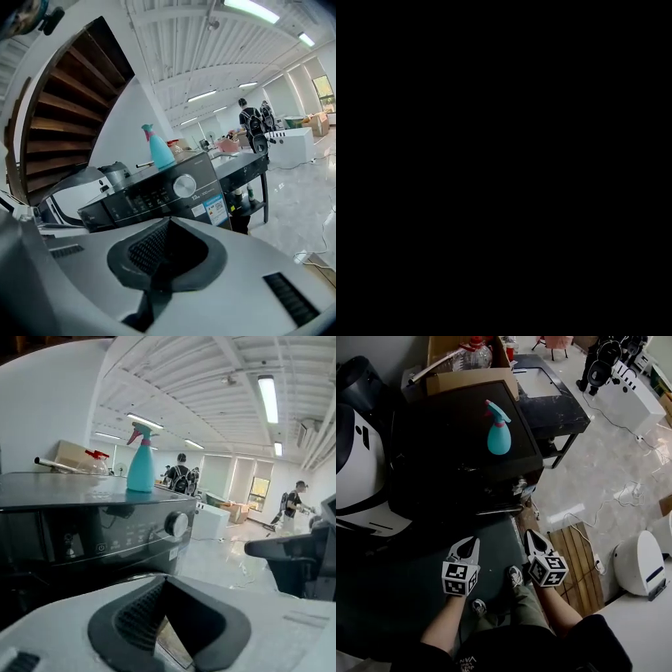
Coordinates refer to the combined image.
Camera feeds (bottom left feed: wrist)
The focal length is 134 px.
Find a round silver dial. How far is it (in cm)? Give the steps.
Pixel: (176, 523)
Opposite edges: (171, 535), (180, 512)
Apparent span = sqrt((180 - 171)^2 + (535 - 512)^2) = 25 px
Real span: about 6.1 cm
Distance = focal length * real span / apparent span = 134 * 6.1 / 25 = 32.7 cm
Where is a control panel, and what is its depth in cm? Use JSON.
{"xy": [71, 540], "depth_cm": 17.5}
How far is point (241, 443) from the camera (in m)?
4.081
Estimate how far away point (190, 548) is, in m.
2.342
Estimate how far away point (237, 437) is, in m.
3.825
